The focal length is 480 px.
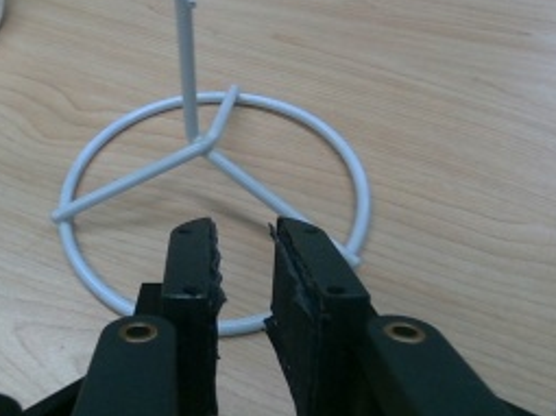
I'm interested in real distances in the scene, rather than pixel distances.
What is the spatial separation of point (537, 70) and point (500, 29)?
0.138 feet

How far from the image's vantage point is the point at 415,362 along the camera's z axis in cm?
6.7

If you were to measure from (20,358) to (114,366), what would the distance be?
123 millimetres

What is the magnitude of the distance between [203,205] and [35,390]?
0.326 feet

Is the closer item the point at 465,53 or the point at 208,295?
the point at 208,295

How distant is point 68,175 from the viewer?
0.678ft

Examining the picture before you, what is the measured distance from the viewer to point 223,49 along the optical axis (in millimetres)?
284

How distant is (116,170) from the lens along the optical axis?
21.7 centimetres

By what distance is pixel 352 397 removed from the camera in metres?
0.080

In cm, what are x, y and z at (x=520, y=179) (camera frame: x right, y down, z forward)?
(10.6, -1.2, 23.0)

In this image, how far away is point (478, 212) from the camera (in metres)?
0.216

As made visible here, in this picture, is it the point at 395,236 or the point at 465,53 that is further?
the point at 465,53

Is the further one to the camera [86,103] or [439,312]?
[86,103]

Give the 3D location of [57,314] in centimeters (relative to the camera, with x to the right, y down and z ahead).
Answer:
(-8.3, 4.1, 16.8)

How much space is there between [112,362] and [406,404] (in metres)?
0.038

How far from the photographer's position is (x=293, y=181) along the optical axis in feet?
0.720

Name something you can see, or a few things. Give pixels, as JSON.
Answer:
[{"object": "rack base ring", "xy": [103, 151]}]

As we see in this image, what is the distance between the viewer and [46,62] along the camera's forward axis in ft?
0.881
